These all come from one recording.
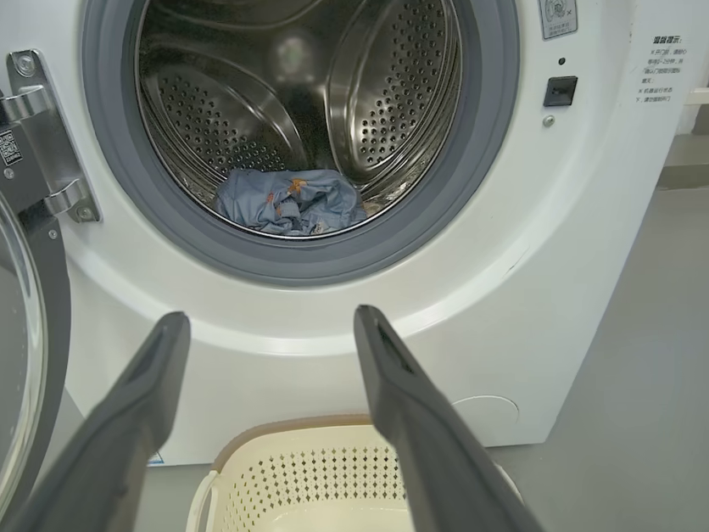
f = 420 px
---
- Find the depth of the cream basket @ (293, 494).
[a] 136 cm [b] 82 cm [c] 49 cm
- c
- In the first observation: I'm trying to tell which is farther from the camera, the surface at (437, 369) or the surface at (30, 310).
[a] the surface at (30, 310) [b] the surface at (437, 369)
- b
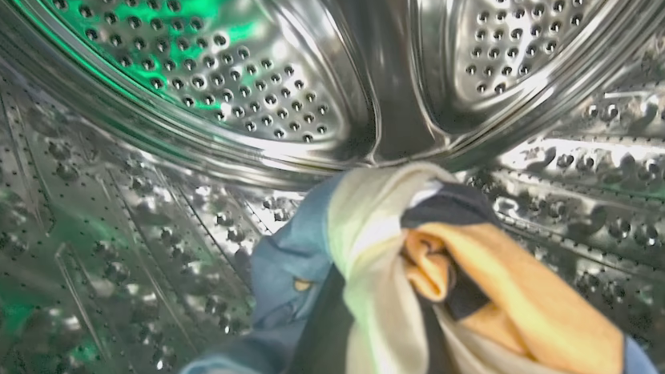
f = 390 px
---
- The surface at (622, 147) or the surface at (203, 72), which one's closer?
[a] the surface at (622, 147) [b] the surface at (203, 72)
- a
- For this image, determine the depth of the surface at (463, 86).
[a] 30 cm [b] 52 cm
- a
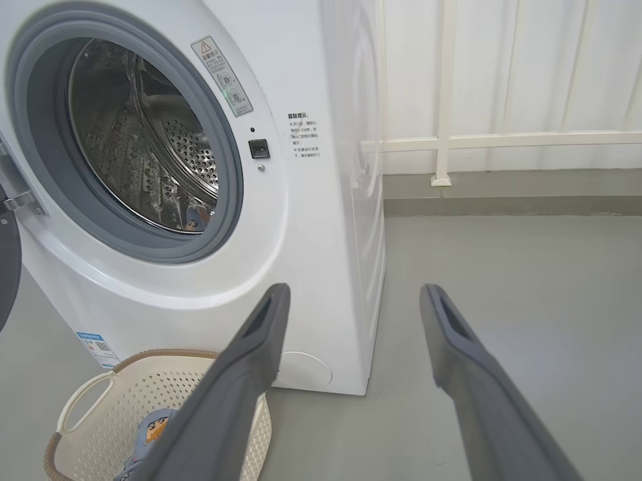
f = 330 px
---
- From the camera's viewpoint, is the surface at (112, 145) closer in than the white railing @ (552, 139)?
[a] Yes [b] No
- a
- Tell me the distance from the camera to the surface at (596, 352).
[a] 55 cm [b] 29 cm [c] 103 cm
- a
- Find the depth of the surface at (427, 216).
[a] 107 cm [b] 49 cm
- a
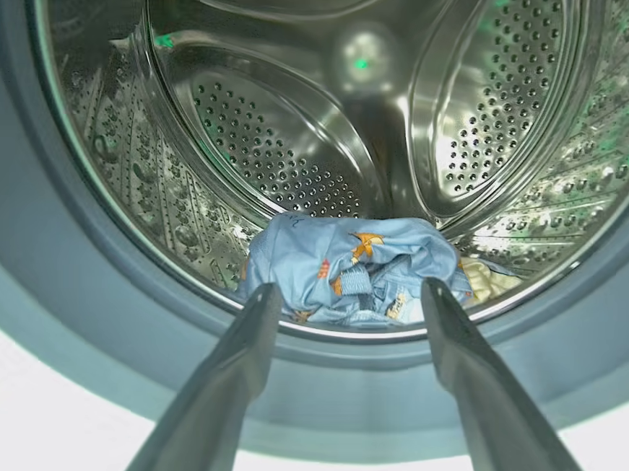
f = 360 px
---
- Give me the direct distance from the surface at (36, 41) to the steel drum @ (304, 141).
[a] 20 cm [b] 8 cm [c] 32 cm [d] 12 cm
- c
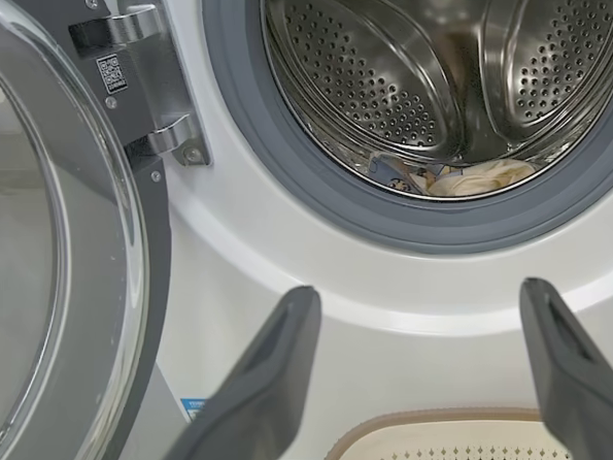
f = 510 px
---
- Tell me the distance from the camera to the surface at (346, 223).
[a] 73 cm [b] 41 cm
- b
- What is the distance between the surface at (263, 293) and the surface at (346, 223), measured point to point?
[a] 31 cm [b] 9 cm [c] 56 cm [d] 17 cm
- b
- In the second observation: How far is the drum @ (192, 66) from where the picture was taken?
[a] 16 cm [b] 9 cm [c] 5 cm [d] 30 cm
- d
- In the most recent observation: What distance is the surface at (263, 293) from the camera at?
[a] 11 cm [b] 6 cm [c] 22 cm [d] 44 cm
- d
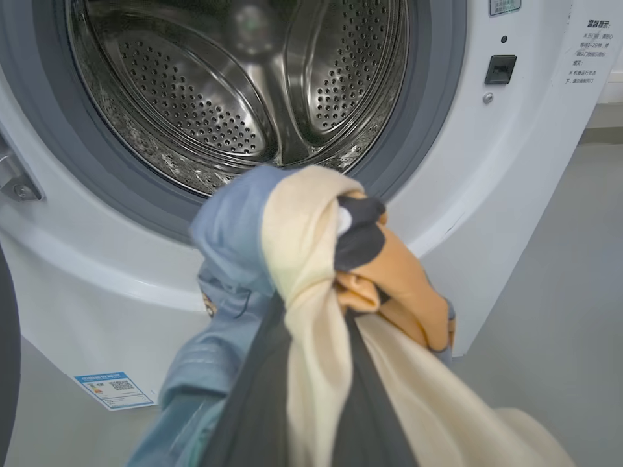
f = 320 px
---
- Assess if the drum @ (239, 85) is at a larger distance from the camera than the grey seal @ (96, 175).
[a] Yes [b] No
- a
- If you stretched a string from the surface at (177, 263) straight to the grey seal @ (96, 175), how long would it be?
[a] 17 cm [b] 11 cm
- b
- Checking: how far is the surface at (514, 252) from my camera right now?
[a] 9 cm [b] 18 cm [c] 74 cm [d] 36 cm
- d
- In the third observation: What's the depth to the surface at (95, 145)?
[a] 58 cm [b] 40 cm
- a
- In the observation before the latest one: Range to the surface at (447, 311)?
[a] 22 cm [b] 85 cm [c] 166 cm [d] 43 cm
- d
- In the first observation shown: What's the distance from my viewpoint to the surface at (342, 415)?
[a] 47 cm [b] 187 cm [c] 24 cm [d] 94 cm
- a
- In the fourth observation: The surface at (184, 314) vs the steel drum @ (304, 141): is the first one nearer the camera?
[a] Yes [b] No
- a
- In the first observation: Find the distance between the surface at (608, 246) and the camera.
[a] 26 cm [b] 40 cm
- b
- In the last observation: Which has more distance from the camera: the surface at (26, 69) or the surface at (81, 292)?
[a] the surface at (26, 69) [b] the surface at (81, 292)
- b
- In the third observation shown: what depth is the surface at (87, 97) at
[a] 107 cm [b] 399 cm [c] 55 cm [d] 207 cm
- c
